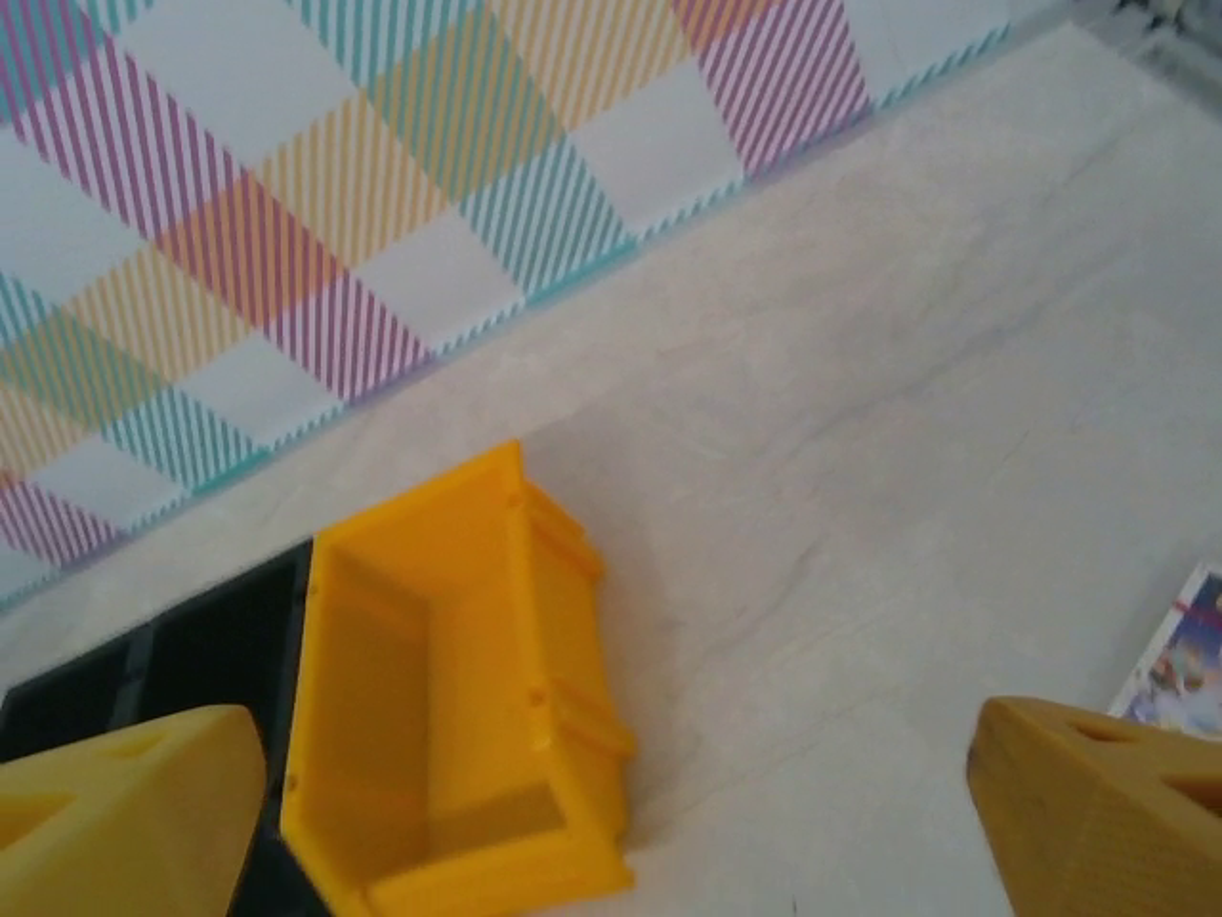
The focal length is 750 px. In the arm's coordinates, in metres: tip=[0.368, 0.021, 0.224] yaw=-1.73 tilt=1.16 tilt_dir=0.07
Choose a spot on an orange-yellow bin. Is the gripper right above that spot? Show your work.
Orange-yellow bin: at (461, 746)
Where the gripper would land: below the image
Offset right in the image ≈ -0.189 m
Offset up in the image ≈ 0.079 m
Image right, in the arm's axes = (cos(yaw), sin(yaw)) = (cos(-1.73), sin(-1.73)) = (-0.159, -0.987)
Image up, in the arm's axes = (-sin(yaw), cos(yaw)) = (0.987, -0.159)
Move = offset right × image right + offset up × image up = -0.189 × (-0.159, -0.987) + 0.079 × (0.987, -0.159) = (0.108, 0.174) m
Goal = tip + move = (0.368, 0.021) + (0.108, 0.174) = (0.476, 0.195) m
Distance to move = √(0.108² + 0.174²) = 0.205 m
Lined up (within 0.02 m)? 0.205 ≥ 0.02, so no
